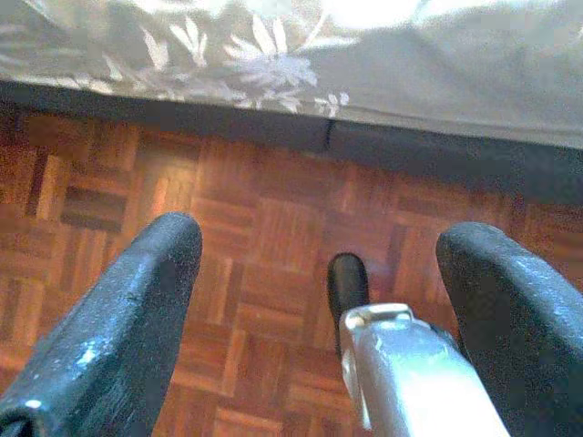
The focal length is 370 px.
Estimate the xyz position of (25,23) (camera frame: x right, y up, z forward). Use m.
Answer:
(-0.246, 0.180, 0.342)

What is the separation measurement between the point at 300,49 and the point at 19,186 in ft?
2.326

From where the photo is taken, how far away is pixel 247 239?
2.293 ft

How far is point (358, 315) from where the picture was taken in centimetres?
42.4

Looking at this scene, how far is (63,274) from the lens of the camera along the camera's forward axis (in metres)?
0.730

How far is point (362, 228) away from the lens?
0.681 m

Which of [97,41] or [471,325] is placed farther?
[97,41]

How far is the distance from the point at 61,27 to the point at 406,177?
55.0cm

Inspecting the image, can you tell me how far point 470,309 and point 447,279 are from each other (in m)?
0.013

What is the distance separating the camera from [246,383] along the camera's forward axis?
27.43 inches

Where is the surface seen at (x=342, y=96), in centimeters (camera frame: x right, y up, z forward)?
(5.2, 12.4, 37.7)

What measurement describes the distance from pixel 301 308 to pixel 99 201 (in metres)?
0.445

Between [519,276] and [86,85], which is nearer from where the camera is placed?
[519,276]

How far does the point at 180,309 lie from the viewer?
0.088 m

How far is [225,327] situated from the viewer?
0.702 m

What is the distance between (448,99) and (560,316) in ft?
1.096

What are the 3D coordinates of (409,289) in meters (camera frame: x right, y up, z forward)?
(0.215, -0.131, 0.670)

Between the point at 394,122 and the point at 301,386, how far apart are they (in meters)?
0.516

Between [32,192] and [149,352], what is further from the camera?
[32,192]

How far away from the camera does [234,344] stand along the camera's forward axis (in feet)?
2.300

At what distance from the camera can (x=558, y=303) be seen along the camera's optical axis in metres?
0.064

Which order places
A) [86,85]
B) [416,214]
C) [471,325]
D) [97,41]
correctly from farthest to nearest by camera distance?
[416,214]
[86,85]
[97,41]
[471,325]

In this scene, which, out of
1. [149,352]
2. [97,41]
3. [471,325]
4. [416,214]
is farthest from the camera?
[416,214]
